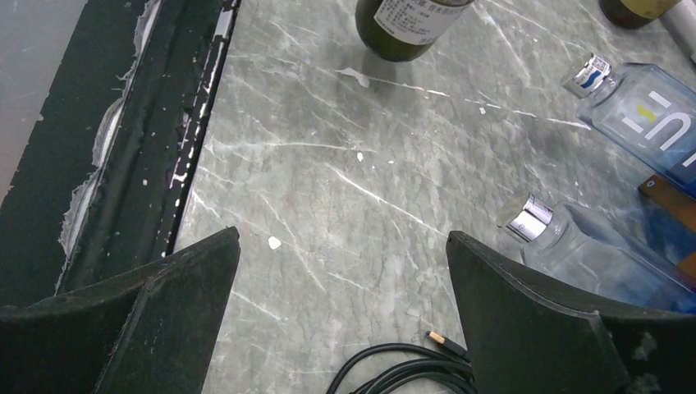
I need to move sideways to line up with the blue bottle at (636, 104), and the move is 23.2cm to the right.
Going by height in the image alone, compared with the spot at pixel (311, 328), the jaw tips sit higher.
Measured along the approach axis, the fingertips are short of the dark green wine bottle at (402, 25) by 18.3cm.
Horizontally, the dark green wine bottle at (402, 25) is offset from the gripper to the right.
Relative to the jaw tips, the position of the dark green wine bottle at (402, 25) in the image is higher.
